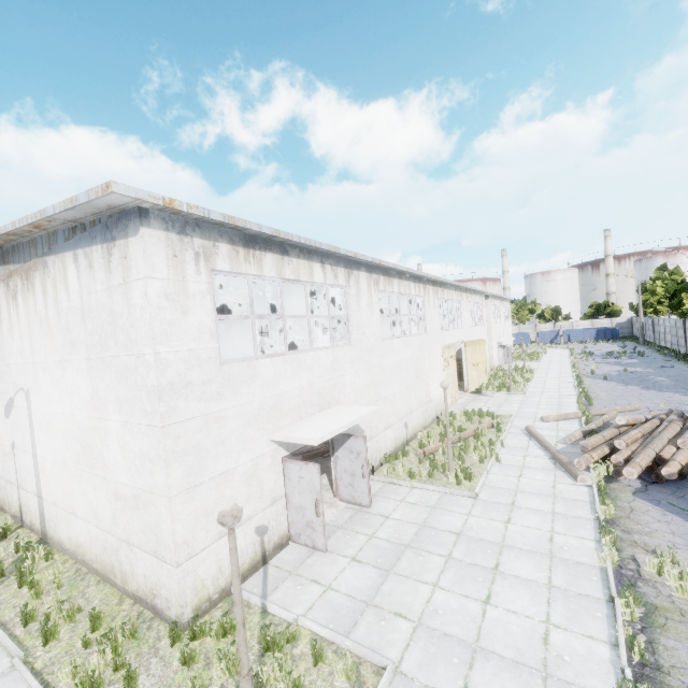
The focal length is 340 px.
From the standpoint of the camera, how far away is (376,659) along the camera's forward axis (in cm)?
553

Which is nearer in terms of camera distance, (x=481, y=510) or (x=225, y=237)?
(x=225, y=237)

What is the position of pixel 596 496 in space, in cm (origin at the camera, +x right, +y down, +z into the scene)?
(716, 432, 977)

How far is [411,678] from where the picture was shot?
17.4 feet

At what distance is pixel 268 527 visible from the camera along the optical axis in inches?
331

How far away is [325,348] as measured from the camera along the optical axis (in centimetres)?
1090

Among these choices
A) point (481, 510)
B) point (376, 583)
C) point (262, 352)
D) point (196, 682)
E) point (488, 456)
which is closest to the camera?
point (196, 682)

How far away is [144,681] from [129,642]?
3.40ft

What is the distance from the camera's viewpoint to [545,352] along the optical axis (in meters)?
46.6

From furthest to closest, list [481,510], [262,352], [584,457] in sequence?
1. [262,352]
2. [584,457]
3. [481,510]

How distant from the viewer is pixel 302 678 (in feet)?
17.8

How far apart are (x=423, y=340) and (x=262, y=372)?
11.6m

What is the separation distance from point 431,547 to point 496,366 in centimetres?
3192

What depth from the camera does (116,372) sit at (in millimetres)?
7090

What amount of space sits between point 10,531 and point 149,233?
11550 mm

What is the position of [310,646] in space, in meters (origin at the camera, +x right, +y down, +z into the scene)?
(-0.59, 5.27, 5.99)

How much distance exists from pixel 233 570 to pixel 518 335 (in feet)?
230

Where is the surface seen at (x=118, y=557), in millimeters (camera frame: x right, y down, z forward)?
(-5025, 4761, 7676)

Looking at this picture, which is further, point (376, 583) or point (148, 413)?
point (376, 583)

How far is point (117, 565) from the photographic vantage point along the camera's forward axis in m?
7.74

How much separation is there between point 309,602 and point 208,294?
669cm

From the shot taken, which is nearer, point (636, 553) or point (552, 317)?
point (636, 553)

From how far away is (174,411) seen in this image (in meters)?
6.57
